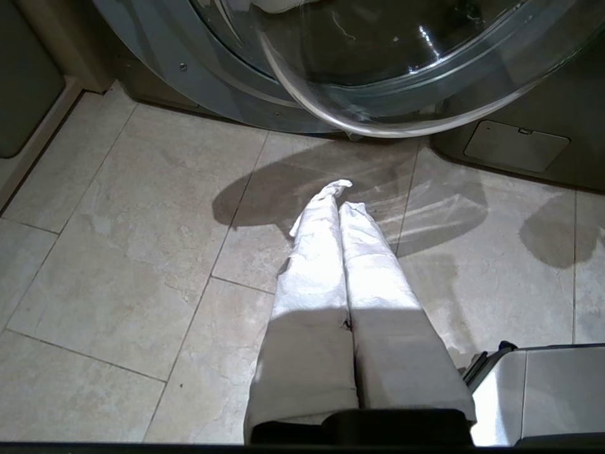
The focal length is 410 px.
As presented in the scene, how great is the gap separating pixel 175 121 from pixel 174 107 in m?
0.044

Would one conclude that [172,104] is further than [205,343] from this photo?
Yes

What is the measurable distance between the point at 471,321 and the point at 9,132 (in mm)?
1036

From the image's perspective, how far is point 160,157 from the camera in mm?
961

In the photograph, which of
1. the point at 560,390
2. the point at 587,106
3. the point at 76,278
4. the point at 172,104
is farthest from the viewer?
the point at 172,104

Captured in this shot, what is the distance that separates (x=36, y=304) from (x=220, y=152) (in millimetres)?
499

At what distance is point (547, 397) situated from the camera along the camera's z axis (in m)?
0.471

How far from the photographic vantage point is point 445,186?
903mm

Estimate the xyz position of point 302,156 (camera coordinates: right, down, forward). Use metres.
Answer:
(-0.002, -0.162, 0.950)

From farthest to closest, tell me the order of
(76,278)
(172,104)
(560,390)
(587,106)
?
(172,104) → (76,278) → (587,106) → (560,390)

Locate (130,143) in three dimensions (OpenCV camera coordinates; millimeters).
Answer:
(-415, -201, 983)

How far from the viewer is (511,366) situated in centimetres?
48.6

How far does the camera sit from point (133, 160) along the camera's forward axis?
961 millimetres

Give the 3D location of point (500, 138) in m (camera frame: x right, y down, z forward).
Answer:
(0.388, -0.175, 0.812)

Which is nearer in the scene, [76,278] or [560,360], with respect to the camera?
[560,360]

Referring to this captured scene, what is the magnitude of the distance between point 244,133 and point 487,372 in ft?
2.397

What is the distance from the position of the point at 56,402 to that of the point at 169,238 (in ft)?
1.195

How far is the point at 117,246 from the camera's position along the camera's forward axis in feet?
2.837

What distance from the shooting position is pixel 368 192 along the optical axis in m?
0.903

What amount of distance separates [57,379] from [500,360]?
2.466 ft

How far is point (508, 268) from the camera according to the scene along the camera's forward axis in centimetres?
81.7

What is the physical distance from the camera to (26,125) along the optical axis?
922mm

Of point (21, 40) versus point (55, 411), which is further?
point (21, 40)
